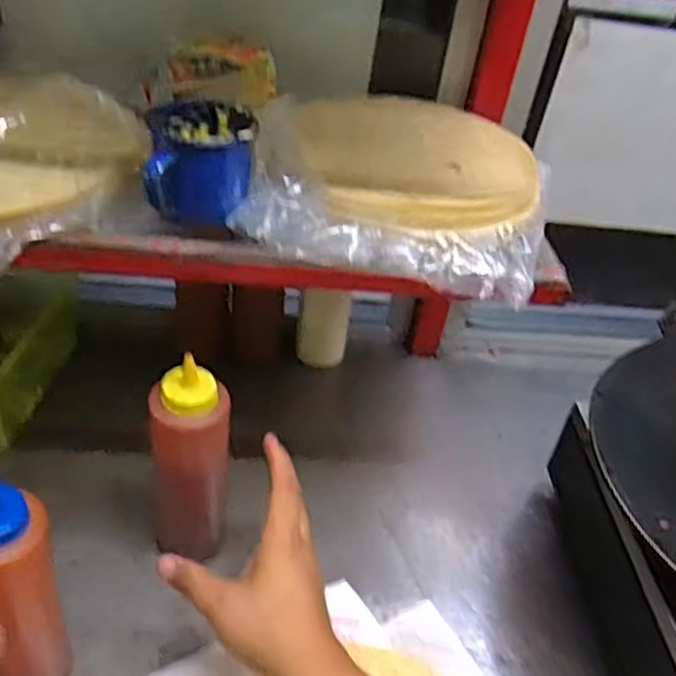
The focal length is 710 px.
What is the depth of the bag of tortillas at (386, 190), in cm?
56.9
